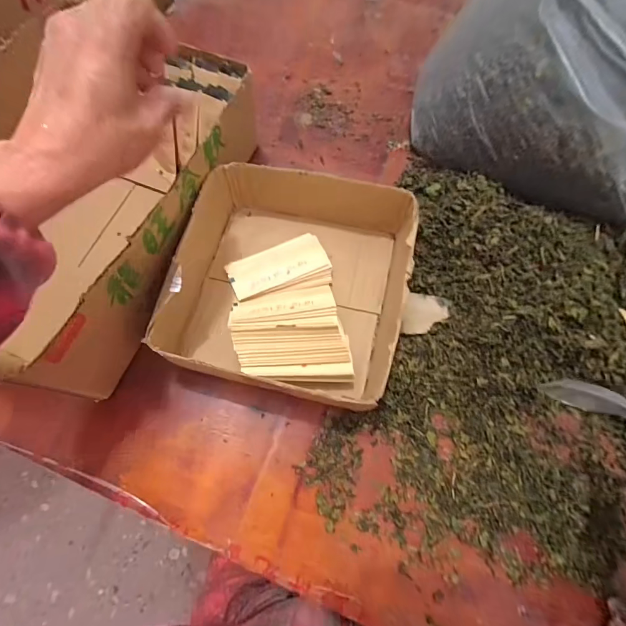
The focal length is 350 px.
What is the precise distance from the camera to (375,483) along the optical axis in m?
0.348

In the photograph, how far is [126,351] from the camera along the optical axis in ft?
1.140

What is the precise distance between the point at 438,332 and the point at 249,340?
0.191 m

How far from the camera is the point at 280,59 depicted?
547 mm

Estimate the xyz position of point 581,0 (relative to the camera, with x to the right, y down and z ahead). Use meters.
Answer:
(0.234, -0.276, 0.344)

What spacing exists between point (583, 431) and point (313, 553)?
29.9 centimetres

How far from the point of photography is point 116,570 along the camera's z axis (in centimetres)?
94.6

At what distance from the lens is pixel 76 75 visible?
7.67 inches

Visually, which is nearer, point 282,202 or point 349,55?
point 282,202

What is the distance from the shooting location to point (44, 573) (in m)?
0.915

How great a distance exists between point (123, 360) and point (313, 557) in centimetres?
27.1

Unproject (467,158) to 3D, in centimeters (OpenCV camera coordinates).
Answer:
(18.1, -18.4, 44.3)

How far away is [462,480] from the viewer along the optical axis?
1.153 ft

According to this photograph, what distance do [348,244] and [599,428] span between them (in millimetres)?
324

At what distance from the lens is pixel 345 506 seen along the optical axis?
1.110 ft

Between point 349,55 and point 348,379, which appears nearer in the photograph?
point 348,379

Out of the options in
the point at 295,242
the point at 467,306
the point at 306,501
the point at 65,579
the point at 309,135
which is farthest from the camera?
the point at 65,579

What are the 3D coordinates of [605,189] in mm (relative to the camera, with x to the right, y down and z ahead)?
(261, -111, 348)

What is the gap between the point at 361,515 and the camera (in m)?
0.337

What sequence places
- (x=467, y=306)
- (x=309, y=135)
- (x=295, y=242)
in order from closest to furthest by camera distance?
(x=467, y=306), (x=295, y=242), (x=309, y=135)

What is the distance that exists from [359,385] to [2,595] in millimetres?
1347

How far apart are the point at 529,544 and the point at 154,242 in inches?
17.84
